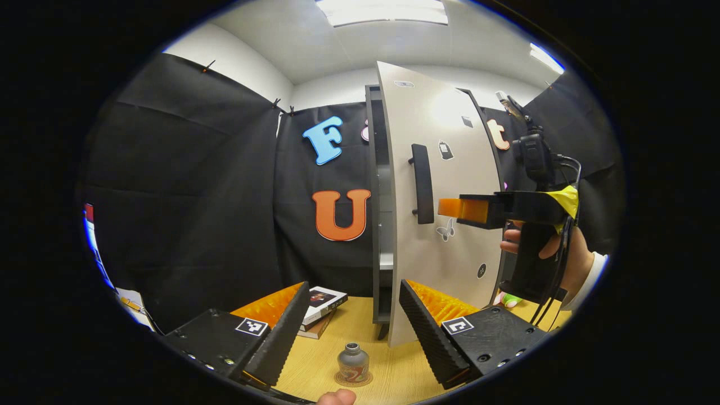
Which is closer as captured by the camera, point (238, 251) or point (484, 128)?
point (484, 128)

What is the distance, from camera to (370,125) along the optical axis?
45.7 centimetres

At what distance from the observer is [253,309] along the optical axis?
0.275 ft

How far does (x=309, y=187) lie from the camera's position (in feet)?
3.13

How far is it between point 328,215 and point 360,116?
73.7 cm

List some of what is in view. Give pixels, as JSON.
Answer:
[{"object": "handle", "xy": [422, 182]}, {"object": "door", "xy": [445, 186]}, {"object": "bottle", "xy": [352, 363]}]

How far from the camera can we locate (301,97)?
5.260 feet

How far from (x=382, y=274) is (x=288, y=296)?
37.4 centimetres

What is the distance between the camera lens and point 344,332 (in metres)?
0.47

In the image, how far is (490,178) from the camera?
391 mm

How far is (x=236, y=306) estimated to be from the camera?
1.997 feet

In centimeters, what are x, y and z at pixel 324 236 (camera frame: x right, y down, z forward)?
(-16.6, 18.7, 87.8)

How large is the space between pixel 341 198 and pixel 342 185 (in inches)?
3.13

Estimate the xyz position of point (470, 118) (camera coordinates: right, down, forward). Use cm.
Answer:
(34.0, -29.0, 40.7)

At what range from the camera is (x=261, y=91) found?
3.977ft

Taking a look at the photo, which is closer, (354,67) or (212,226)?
(212,226)

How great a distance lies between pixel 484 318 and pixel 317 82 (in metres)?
2.32

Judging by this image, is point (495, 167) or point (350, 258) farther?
point (350, 258)
